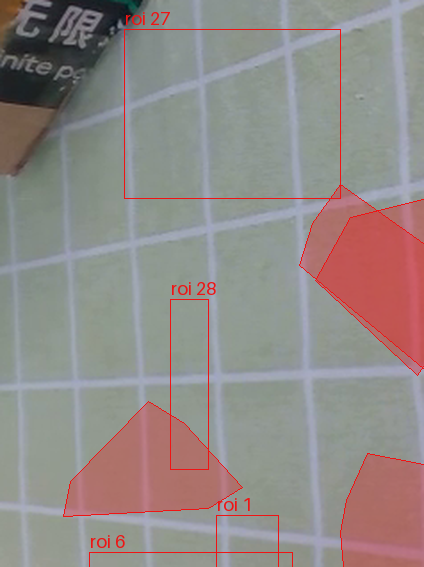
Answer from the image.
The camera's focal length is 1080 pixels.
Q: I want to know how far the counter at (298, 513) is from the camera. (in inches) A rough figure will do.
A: ~13 inches
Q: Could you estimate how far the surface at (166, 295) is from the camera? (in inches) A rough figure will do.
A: ~15 inches
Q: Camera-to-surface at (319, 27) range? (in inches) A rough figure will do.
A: ~13 inches
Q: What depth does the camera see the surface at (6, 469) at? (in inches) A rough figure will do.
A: ~18 inches
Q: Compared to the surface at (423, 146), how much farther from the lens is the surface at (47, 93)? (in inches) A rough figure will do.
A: ~4 inches
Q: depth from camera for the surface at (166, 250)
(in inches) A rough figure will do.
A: ~15 inches
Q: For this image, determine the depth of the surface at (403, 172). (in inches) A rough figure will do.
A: ~12 inches
